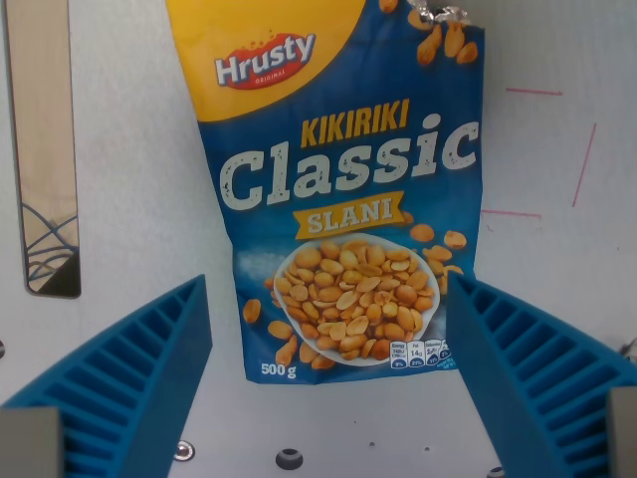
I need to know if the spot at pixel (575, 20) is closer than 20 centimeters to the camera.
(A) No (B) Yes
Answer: A
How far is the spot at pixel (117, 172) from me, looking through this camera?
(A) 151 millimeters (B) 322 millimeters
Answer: B
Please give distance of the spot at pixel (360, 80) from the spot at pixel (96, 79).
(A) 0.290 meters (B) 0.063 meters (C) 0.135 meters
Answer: C
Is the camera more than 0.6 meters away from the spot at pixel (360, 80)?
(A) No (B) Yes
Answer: A
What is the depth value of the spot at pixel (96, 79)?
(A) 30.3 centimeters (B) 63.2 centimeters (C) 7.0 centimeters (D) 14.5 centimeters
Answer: A
